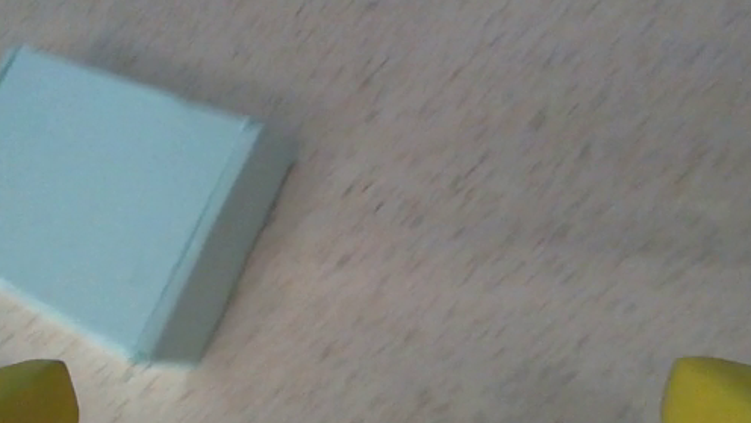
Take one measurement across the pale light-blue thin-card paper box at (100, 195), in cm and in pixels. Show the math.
Actual span ≈ 10.2 cm
Opposite edges: (43, 310), (154, 89)
Apparent span = √((154 − 43)² + (310 − 89)²) = 247 px
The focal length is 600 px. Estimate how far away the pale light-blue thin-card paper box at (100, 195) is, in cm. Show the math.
Depth = focal length × actual span ÷ apparent span = 600 × 10.2 ÷ 247 = 24.8 cm
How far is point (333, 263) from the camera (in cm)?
25.5
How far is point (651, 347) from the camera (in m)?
0.213
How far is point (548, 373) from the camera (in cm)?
21.9
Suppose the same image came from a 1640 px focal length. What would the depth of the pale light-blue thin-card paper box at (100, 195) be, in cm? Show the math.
Depth = focal length × actual span ÷ apparent span = 1640 × 10.2 ÷ 247 = 67.7 cm
